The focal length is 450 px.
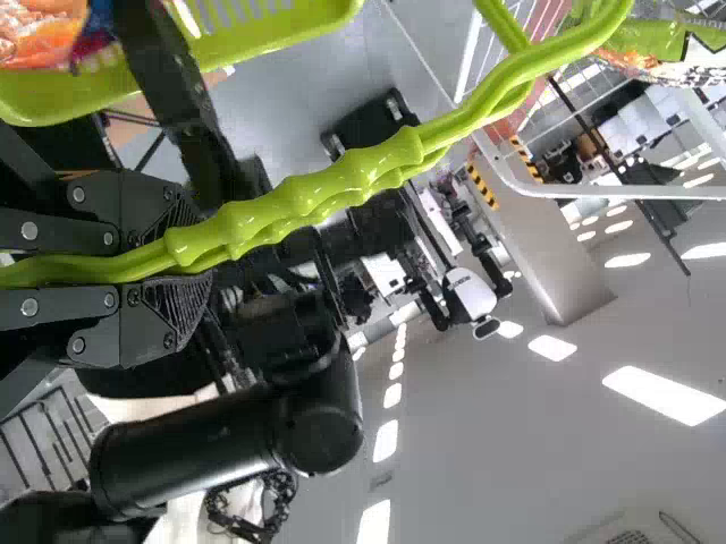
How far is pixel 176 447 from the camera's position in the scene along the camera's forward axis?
0.357 metres

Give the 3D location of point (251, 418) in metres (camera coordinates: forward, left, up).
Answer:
(0.367, 0.092, -0.125)

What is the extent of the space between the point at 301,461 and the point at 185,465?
0.305 feet

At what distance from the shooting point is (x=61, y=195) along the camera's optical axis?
146 millimetres

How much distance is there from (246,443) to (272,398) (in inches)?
1.59

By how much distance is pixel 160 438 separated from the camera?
0.361m

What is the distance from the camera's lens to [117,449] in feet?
1.179

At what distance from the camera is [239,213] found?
0.158 m

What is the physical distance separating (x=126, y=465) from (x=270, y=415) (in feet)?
0.394

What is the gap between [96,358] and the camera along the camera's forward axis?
154 millimetres

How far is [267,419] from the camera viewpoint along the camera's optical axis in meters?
0.364

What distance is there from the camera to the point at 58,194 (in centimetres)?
14.6

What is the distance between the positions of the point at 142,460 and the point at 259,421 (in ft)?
0.319

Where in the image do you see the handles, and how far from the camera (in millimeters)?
[374, 162], 160 millimeters

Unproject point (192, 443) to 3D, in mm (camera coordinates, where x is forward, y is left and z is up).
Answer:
(359, 138, -143)
